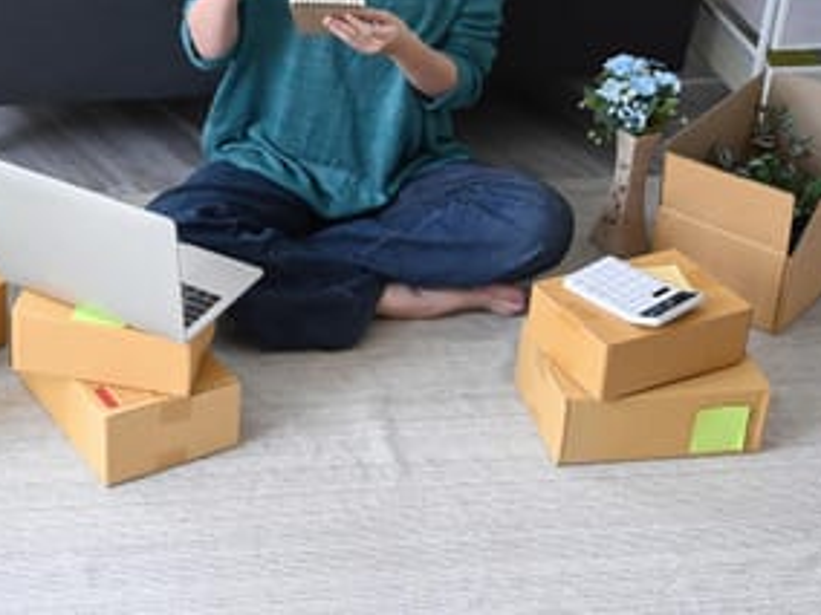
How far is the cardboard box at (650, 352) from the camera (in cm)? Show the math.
Edges: (520, 345), (734, 292)
Physical size ≈ 26.7 cm
Size in pixels = √((734 − 520)² + (345 − 292)²) = 220 px
Focal length ≈ 1870 px
Distance = focal length × physical size ÷ size in pixels = 1870 × 26.7 ÷ 220 = 226.9 cm
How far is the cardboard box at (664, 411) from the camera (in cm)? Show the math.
Edges: (517, 390), (766, 423)
Physical size ≈ 30.5 cm
Size in pixels = √((766 − 517)² + (423 − 390)²) = 251 px
Distance = focal length × physical size ÷ size in pixels = 1870 × 30.5 ÷ 251 = 227.2 cm
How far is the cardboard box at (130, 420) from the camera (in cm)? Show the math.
Edges: (44, 412), (242, 391)
Physical size ≈ 23.6 cm
Size in pixels = √((242 − 44)² + (412 − 391)²) = 199 px
Distance = focal length × physical size ÷ size in pixels = 1870 × 23.6 ÷ 199 = 221.8 cm
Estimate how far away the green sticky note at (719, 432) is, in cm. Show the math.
Edges: (691, 429), (749, 429)
Physical size ≈ 7.1 cm
Size in pixels = 749 − 691 = 58 px
Distance = focal length × physical size ÷ size in pixels = 1870 × 7.1 ÷ 58 = 228.9 cm
